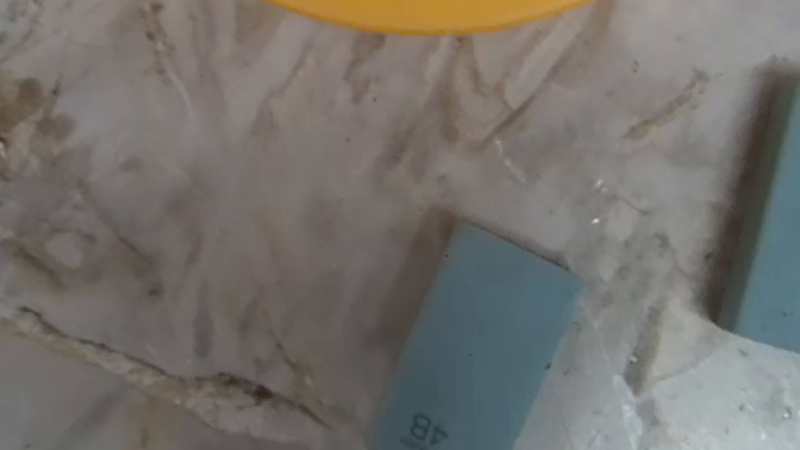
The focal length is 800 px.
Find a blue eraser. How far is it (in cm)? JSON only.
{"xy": [502, 297], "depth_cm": 14.5}
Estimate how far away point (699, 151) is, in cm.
15.0
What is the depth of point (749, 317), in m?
0.140
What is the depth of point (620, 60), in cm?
15.1
